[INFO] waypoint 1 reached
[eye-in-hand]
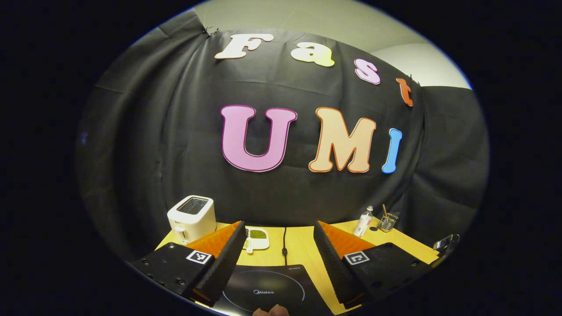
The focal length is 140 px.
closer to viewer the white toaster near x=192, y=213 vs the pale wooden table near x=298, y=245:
the white toaster
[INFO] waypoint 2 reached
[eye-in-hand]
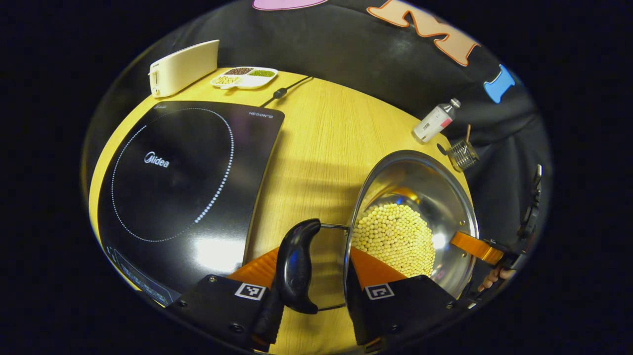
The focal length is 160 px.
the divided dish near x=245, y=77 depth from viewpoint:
10.6in
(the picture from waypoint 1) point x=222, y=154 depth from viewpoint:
20.7in
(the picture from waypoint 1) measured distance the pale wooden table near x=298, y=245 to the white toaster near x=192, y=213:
16.2in
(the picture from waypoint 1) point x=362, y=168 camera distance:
23.7in
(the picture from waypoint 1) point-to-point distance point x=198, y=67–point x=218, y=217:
33.1in
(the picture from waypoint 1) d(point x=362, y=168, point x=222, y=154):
25.1in
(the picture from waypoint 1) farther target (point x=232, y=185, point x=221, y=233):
point x=232, y=185
